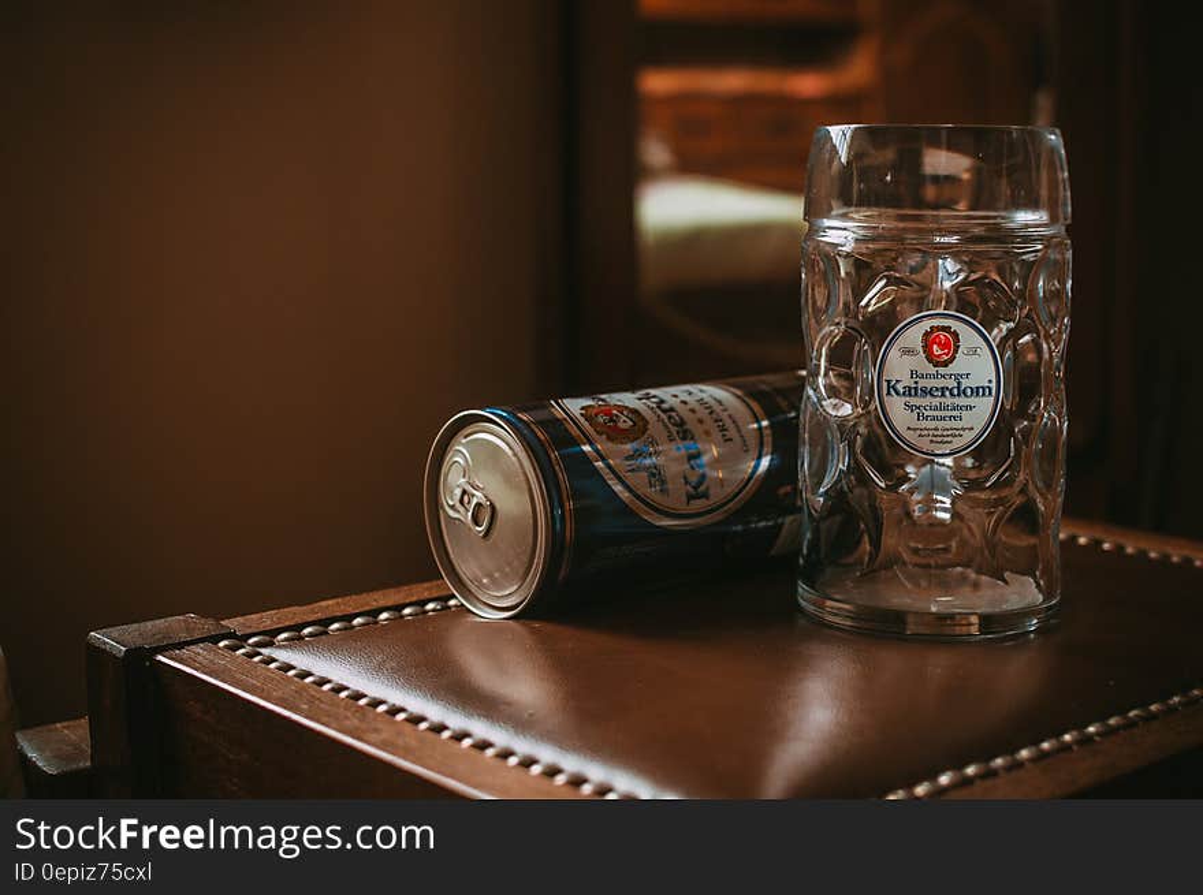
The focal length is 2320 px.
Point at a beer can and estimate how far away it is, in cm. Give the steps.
Pixel: (611, 489)
Edges: (428, 528), (797, 448)
Span in pixels = sqrt((797 - 428)^2 + (528 - 448)^2) = 378 px
Physical span: about 15.0 cm
Depth = focal length * physical span / span in pixels = 2320 * 15.0 / 378 = 92.1 cm
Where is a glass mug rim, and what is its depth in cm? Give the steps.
Pixel: (938, 175)
Edges: (809, 172), (1066, 178)
Span in pixels = sqrt((1066 - 809)^2 + (178 - 172)^2) = 257 px
Physical span: about 9.6 cm
Depth = focal length * physical span / span in pixels = 2320 * 9.6 / 257 = 86.7 cm
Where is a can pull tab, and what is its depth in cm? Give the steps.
Pixel: (466, 495)
Edges: (451, 452), (481, 536)
Span in pixels = sqrt((481 - 451)^2 + (536 - 452)^2) = 89 px
Physical span: about 3.5 cm
Depth = focal length * physical span / span in pixels = 2320 * 3.5 / 89 = 91.2 cm
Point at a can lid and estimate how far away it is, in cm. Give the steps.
Pixel: (485, 514)
Edges: (469, 410), (505, 615)
Span in pixels = sqrt((505 - 469)^2 + (615 - 410)^2) = 208 px
Physical span: about 8.2 cm
Depth = focal length * physical span / span in pixels = 2320 * 8.2 / 208 = 91.5 cm
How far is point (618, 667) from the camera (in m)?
0.849
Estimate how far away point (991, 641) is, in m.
0.873
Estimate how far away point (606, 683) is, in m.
0.831
